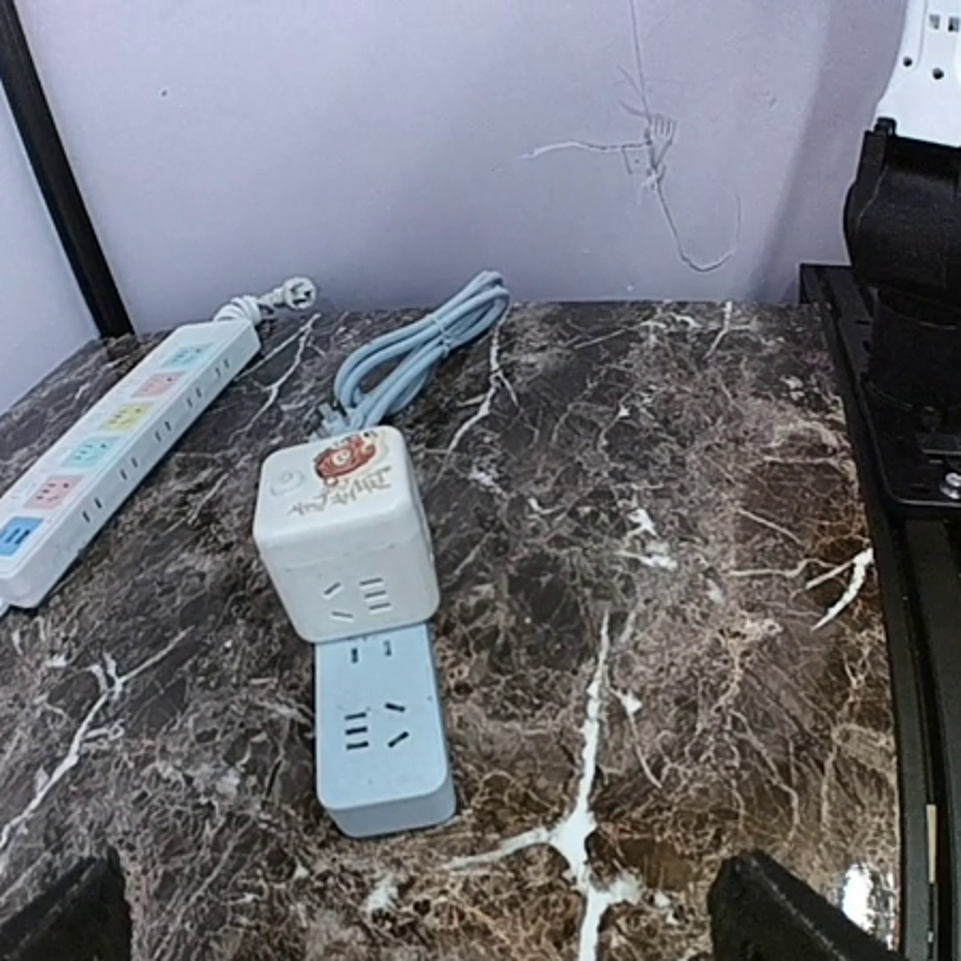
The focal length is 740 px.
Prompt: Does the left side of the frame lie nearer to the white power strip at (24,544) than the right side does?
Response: yes

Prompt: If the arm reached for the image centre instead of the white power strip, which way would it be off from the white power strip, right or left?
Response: right

